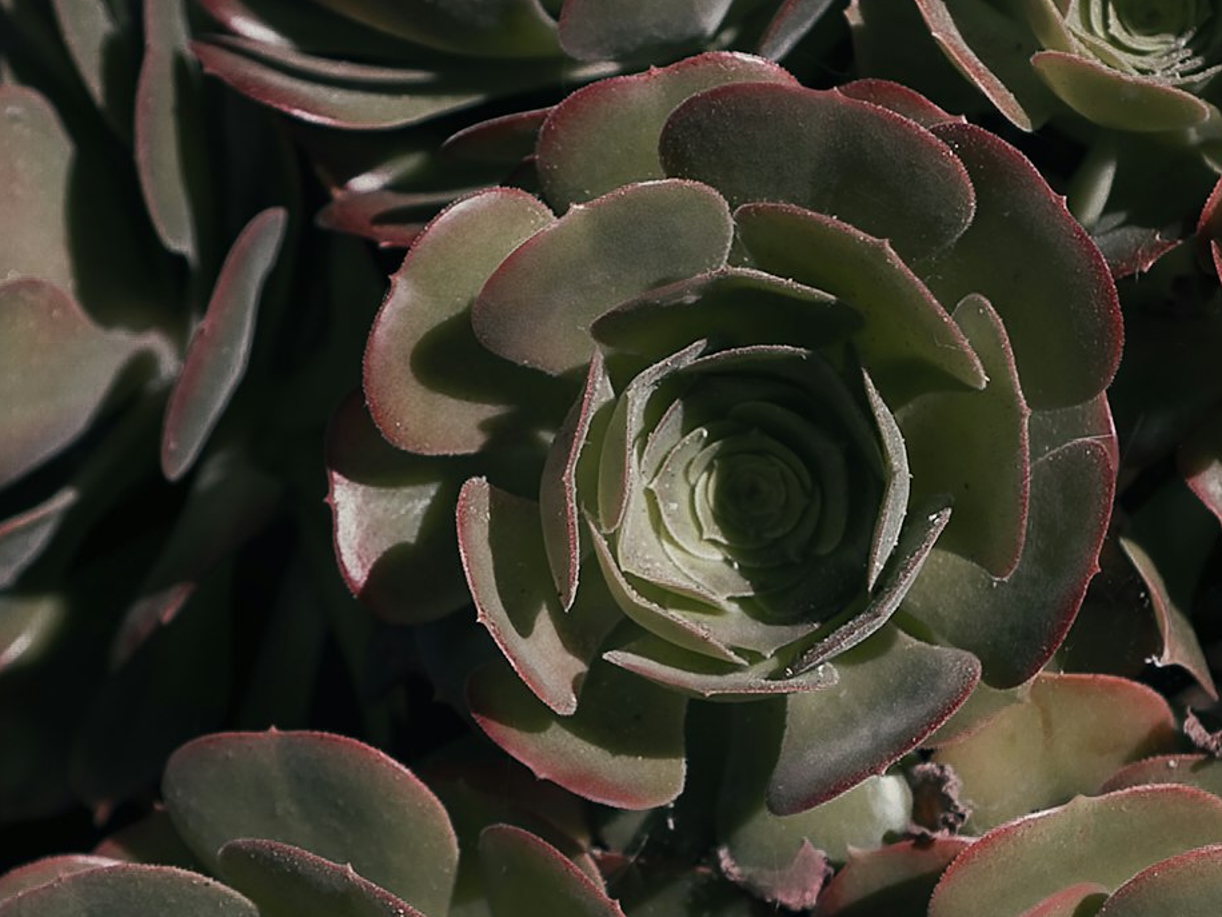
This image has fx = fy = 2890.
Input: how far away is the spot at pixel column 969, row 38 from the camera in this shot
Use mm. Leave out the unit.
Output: 562
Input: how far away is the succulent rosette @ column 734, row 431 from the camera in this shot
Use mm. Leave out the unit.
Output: 562
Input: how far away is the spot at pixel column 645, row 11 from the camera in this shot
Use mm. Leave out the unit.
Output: 569
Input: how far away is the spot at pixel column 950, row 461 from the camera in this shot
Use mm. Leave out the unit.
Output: 538
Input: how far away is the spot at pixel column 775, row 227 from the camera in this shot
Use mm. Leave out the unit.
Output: 528
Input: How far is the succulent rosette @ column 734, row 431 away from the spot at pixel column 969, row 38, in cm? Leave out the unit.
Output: 8.9
